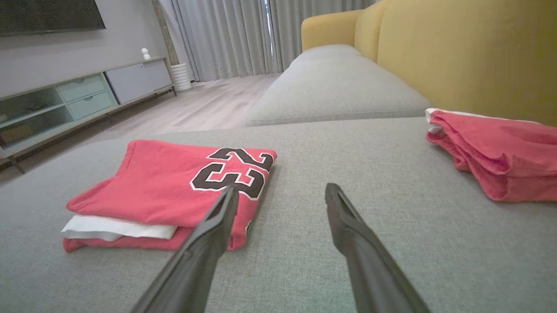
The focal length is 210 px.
Does point (65, 175) sit beyond the 6.9 inches mark from the camera? -> yes
How far does the garment seen at (174, 187) lie from the point of view of this shot? (in inches) Number only. -> 8.8
Tell me: point (162, 231) or point (115, 70), which is nearer the camera? -> point (162, 231)
Depth to point (113, 118), please. (in inches) Number only. -> 91.8
How do point (234, 145) and point (444, 126) compare, which is closer to the camera? -> point (444, 126)
Estimate depth: point (279, 287). (in inches) Number only. -> 6.4
Tell me the distance between point (113, 118) and the garment seen at (174, 187). (in inches) Number only. -> 109.9
